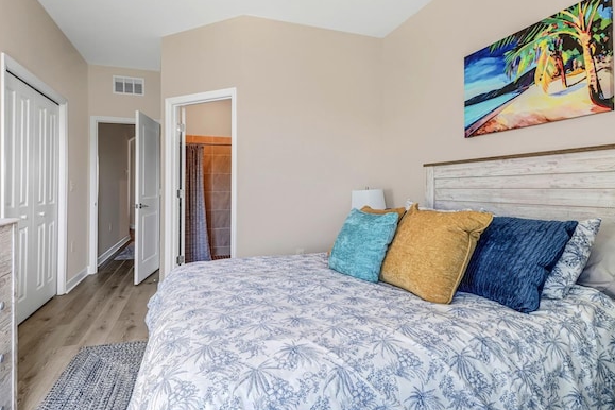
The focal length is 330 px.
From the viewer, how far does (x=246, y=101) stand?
118 inches

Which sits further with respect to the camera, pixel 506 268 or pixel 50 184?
pixel 50 184

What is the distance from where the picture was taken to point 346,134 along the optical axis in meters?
3.22

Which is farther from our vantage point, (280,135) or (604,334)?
(280,135)

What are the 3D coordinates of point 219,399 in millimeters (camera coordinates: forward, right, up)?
(804, -216, -477)

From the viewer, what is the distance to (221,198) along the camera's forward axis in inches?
191

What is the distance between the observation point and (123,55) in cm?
368

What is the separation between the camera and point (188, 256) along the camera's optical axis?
15.1ft

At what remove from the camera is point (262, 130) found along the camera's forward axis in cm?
302

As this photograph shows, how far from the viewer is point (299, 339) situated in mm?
1011

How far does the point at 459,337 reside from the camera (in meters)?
1.08

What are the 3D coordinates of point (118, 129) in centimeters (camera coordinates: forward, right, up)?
(579, -335, 135)

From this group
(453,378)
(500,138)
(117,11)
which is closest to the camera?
(453,378)

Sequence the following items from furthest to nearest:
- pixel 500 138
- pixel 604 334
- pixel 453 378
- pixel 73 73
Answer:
1. pixel 73 73
2. pixel 500 138
3. pixel 604 334
4. pixel 453 378

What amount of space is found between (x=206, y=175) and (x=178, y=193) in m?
1.47

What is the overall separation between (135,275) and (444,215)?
3.23 meters

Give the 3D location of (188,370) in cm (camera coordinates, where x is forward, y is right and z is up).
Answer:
(85, -31, -43)

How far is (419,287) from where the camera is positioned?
1.48 meters

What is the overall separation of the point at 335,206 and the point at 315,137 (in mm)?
685

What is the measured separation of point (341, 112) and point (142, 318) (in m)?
2.56

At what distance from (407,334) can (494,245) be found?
0.73 meters

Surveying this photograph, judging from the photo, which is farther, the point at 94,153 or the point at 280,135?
the point at 94,153

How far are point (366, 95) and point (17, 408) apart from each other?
11.0ft
